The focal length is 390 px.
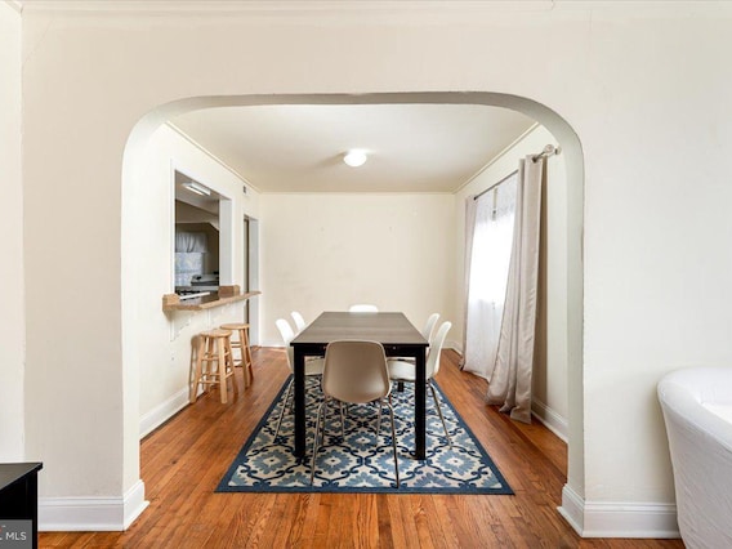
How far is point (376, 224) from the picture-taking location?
6085 mm

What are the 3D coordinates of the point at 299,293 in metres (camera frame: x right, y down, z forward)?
(-1.06, 0.30, 6.12)

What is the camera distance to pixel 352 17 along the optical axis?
181 centimetres

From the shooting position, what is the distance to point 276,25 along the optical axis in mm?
1809

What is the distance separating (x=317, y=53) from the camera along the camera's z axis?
1.82 meters

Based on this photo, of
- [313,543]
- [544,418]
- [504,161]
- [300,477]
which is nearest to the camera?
[313,543]

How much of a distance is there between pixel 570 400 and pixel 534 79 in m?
1.56

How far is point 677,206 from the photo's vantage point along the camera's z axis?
72.8 inches

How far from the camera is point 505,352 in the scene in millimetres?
3522

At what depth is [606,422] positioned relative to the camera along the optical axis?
1.84m

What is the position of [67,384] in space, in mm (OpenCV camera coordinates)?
(-1425, 526, 1810)

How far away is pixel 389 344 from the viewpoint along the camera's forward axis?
251cm

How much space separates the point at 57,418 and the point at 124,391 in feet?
1.10

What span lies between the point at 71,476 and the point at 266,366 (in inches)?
124

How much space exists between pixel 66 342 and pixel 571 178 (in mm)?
2580

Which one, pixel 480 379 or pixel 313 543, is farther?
pixel 480 379

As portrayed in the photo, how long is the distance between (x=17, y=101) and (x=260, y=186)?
3909 millimetres

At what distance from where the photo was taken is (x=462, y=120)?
10.4ft

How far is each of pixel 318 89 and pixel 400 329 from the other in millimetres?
1922

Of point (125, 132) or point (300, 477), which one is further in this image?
point (300, 477)

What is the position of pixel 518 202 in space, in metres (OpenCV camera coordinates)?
(1.34, -0.63, 3.44)

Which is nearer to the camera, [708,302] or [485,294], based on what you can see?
[708,302]

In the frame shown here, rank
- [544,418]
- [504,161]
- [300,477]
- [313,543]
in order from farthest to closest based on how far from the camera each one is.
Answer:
[504,161]
[544,418]
[300,477]
[313,543]
